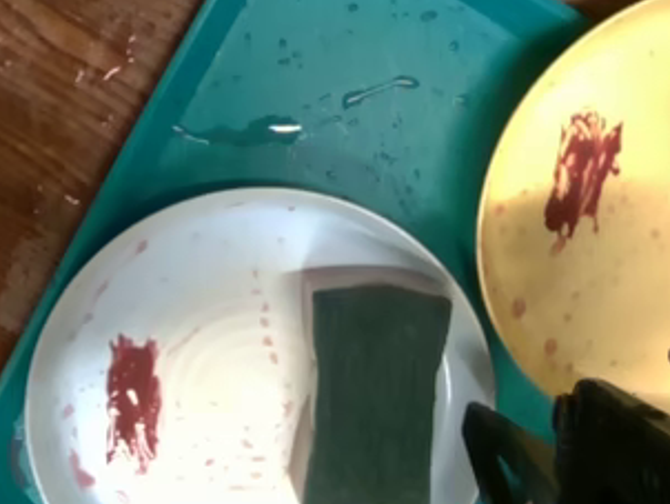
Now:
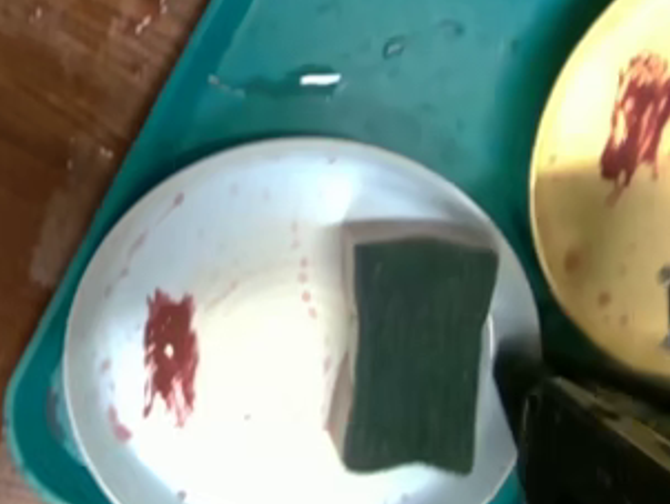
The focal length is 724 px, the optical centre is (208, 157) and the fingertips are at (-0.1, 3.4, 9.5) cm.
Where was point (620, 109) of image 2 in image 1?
[562, 164]
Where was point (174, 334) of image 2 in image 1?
[137, 379]
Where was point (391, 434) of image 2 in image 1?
[350, 479]
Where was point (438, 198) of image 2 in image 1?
[394, 246]
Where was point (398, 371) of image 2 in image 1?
[356, 416]
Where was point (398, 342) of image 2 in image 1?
[357, 387]
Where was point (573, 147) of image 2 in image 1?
[519, 198]
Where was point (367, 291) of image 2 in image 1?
[326, 337]
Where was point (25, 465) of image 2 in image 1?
out of view
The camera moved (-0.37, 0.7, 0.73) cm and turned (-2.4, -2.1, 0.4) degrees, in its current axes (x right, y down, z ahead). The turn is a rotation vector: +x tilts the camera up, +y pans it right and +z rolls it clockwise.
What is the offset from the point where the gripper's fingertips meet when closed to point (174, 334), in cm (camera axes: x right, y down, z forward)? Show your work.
Same point in image 1: (137, 379)
Lens distortion: small
Corrected for the turn = (137, 379) rotated by (2.4, 2.1, -0.4) degrees = (166, 346)
Parallax in y = 346 - 334 = 12 px
Pixels from centre = 346 - 157 = 189 px
Depth = (focal length * move down - pixels from centre * move ahead) / parallax = (724 * 0.7 - 189 * 0.73) / 12 = (506.8 - 137.97) / 12 = 368.83 / 12 = 30.7 cm
Right of the camera = (x - centre x) * depth / focal length = (174 - 208) * 30.7 / 724 = -1.4 cm
Down from the camera = (y - centre y) * depth / focal length = (334 - 157) * 30.7 / 724 = 7.5 cm
From the fingertips = (right, down, depth) - fingertips = (-1.4, 7.5, 30.7) - (-0.1, 3.4, 9.5) = (-1.3, 4.1, 21.2) cm
Between the fingers? no
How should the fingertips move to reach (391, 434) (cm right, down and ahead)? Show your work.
Same point in image 1: (350, 479)
Lens distortion: small
Corrected for the turn = (350, 479) rotated by (2.4, 2.1, -0.4) degrees = (377, 445)
Parallax in x = 377 - 391 = -14 px
Pixels from centre = 377 - 208 = 169 px
Depth = (focal length * move right - pixels from centre * move ahead) / parallax = (724 * (-0.37) - 169 * 0.73) / (-14) = (-267.88 - 123.37) / (-14) = -391.25 / (-14) = 27.9 cm
Right of the camera = (x - centre x) * depth / focal length = (391 - 208) * 27.9 / 724 = 7.1 cm
Down from the camera = (y - centre y) * depth / focal length = (434 - 157) * 27.9 / 724 = 10.7 cm
From the fingertips = (right, down, depth) - fingertips = (7.1, 10.7, 27.9) - (-0.1, 3.4, 9.5) = (7.2, 7.3, 18.4) cm
Between the fingers? no
